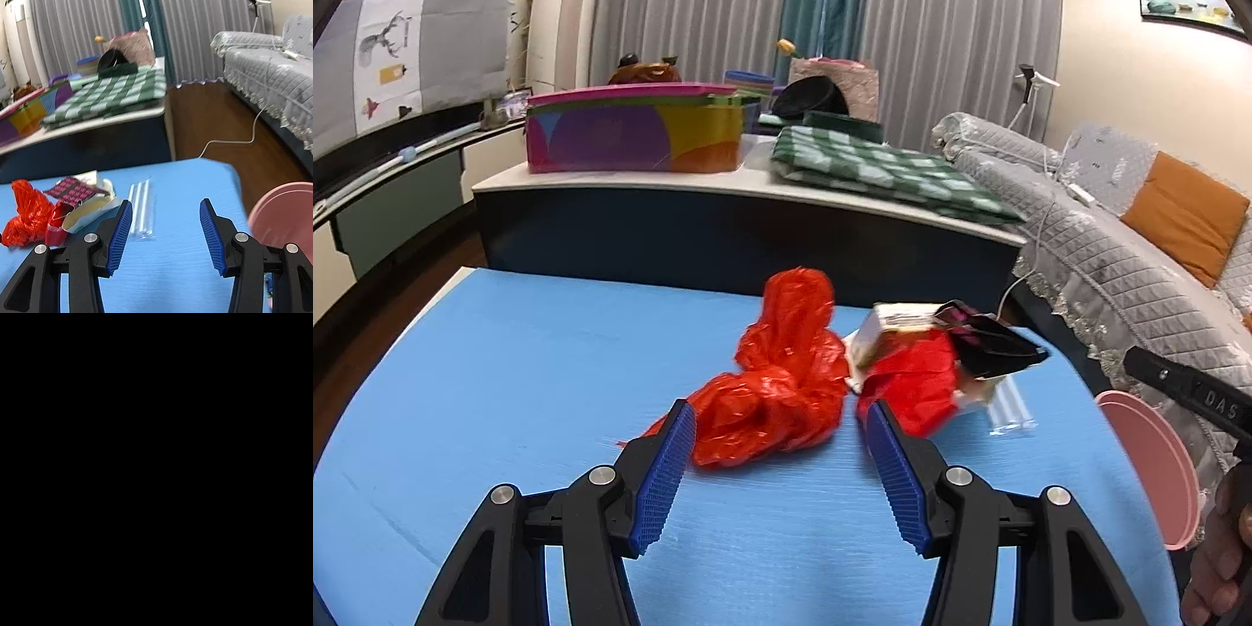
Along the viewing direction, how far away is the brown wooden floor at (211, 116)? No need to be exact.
It's 1.16 m away.
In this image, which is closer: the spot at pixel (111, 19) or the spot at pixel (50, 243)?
The spot at pixel (50, 243), it seems.
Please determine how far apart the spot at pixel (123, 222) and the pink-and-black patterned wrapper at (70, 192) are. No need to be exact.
My estimate is 0.11 m.
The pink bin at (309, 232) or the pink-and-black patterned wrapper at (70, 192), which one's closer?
The nearer one is the pink-and-black patterned wrapper.
